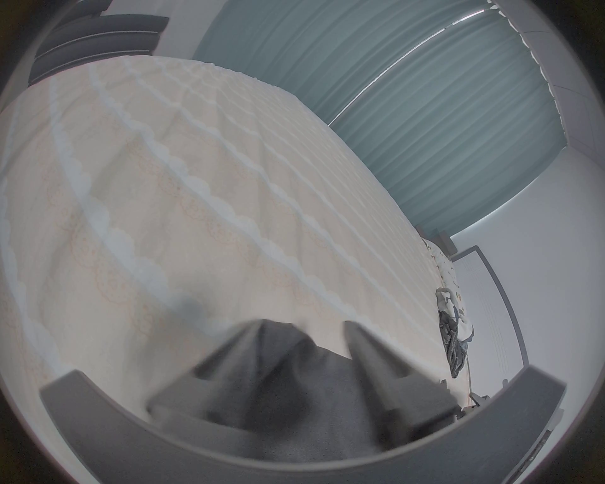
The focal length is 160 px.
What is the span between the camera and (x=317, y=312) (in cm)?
14.3

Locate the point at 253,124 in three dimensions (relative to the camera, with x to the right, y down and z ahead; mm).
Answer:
(-85, -209, 246)

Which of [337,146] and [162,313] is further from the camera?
[337,146]

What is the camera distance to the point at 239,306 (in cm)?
10.2

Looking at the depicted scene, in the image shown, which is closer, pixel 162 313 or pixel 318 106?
pixel 162 313

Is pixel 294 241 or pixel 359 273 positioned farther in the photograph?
pixel 359 273

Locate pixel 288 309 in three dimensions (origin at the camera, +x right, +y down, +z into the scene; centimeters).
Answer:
(-1.1, 5.4, 12.5)

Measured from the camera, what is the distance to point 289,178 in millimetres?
223

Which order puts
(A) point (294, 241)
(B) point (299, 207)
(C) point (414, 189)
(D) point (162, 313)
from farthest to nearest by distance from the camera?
(C) point (414, 189)
(B) point (299, 207)
(A) point (294, 241)
(D) point (162, 313)

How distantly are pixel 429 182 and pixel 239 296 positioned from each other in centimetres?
170.1

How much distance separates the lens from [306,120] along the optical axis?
1.745ft

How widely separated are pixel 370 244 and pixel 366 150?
4.063 ft

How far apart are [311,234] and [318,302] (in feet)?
0.262

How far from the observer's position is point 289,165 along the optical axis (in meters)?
0.245

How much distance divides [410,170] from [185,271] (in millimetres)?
1614

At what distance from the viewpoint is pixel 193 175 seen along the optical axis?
123mm

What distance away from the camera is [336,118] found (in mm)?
1084

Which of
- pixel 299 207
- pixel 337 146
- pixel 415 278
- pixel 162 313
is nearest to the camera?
pixel 162 313

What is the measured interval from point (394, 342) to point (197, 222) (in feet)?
0.952

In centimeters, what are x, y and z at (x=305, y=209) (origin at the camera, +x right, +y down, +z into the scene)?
(0.5, -4.4, 21.2)

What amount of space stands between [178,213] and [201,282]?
54 millimetres

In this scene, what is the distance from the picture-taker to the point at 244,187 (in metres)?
0.157

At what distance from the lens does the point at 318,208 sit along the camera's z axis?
23.5cm
